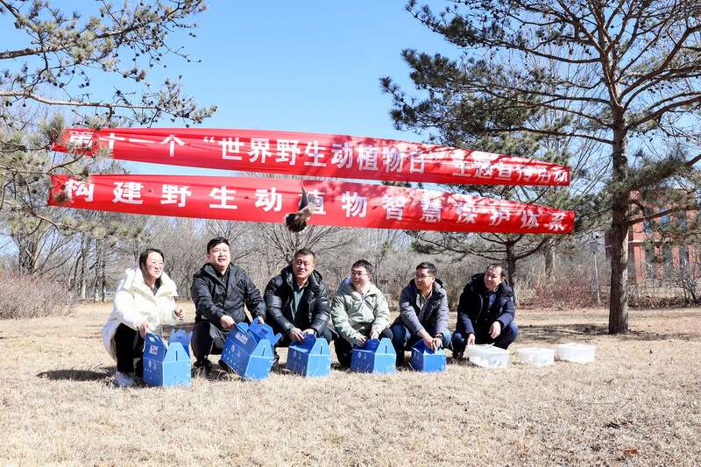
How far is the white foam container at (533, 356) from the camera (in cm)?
530.1
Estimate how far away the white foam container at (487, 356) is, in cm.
513.3
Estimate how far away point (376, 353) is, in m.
4.809
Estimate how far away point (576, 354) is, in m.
5.543
